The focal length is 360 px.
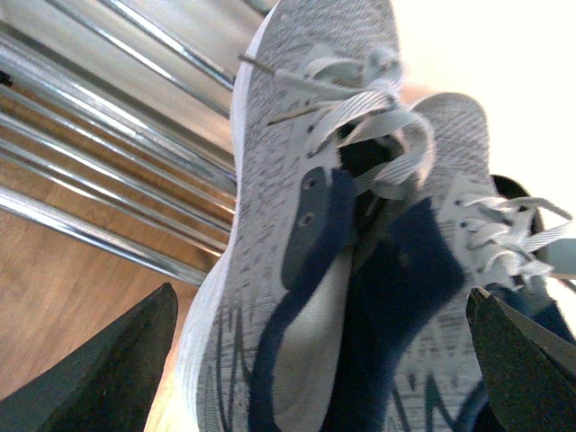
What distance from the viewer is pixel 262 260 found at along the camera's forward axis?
115mm

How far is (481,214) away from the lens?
191 millimetres

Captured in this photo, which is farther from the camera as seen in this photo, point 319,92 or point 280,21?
point 280,21

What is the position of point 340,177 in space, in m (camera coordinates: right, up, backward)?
(0.015, 0.012, -0.101)

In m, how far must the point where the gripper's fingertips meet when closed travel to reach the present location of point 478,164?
0.171

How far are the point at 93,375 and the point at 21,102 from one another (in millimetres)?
660

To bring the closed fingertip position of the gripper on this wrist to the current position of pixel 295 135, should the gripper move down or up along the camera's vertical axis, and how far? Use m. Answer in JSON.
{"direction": "up", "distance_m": 0.052}

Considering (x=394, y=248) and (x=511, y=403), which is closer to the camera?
(x=511, y=403)

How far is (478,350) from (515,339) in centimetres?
1.6

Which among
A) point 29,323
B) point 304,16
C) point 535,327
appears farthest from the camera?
point 29,323

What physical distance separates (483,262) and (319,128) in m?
0.108

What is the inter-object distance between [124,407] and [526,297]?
0.179m

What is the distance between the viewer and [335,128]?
0.114 meters

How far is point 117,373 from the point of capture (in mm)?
71

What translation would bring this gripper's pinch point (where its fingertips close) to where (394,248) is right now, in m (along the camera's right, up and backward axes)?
(0.026, 0.012, -0.015)

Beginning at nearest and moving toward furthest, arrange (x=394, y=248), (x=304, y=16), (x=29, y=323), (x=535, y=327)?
(x=535, y=327), (x=394, y=248), (x=304, y=16), (x=29, y=323)

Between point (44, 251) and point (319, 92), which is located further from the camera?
point (44, 251)

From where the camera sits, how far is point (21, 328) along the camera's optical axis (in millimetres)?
564

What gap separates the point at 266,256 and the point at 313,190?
0.026 metres

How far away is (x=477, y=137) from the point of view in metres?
0.231

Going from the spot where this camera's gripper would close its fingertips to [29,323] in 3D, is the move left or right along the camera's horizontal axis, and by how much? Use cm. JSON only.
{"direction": "left", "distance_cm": 42.3}

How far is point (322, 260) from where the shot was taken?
9.4 centimetres

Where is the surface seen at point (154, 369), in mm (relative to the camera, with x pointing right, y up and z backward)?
(-33, -37, -87)

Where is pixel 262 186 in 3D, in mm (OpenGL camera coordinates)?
(-10, 13, -136)

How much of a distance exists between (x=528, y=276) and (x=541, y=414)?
0.402 ft

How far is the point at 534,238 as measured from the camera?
7.40 inches

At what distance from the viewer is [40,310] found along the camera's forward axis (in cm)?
58.0
